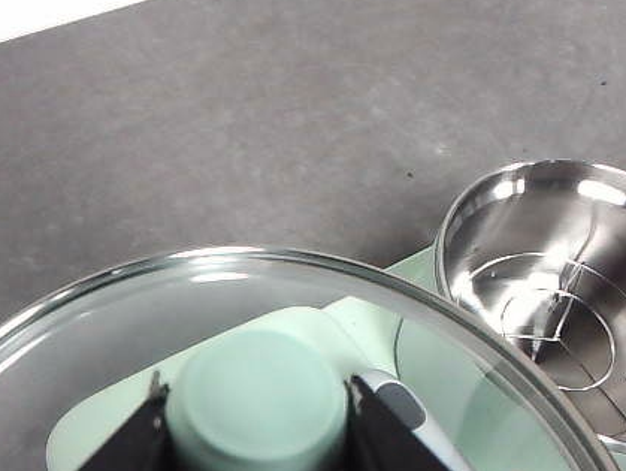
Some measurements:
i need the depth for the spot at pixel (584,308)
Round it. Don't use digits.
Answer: sixteen inches
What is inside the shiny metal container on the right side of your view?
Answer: A round wire rack is inside the metal container.
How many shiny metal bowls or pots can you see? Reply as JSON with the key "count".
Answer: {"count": 1}
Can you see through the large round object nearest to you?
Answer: Yes, it's clear glass.
